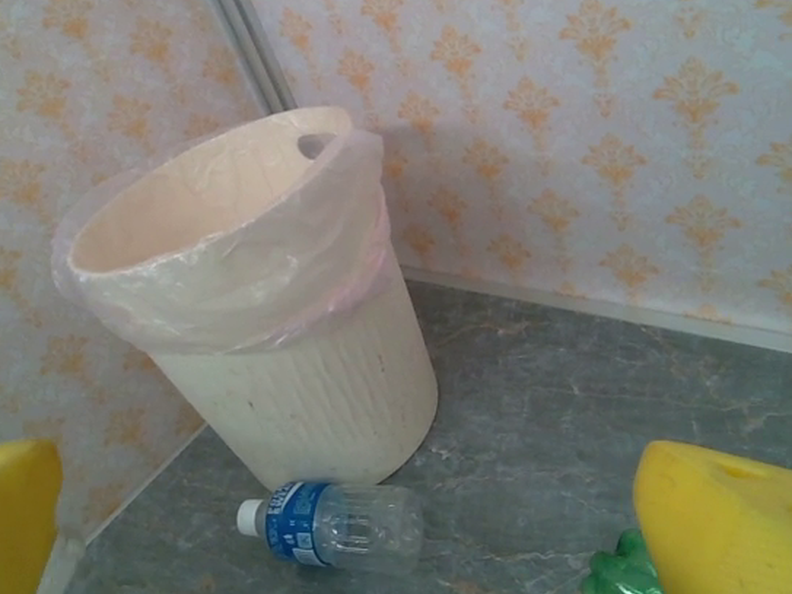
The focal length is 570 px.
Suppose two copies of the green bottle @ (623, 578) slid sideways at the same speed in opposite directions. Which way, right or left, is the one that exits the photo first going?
right

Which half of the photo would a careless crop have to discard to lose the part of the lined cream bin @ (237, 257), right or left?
left

